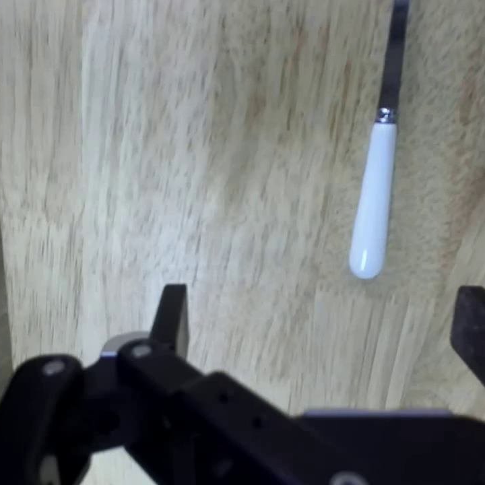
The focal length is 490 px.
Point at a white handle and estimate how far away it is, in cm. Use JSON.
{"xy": [373, 206], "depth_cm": 18.5}
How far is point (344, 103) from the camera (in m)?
0.178
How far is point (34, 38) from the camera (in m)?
0.181
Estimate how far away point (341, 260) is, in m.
0.204
